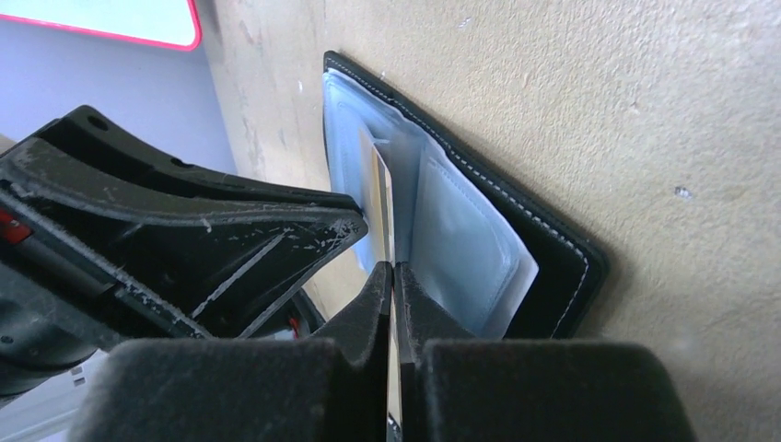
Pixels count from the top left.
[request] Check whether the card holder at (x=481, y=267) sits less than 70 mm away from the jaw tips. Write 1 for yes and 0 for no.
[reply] 1
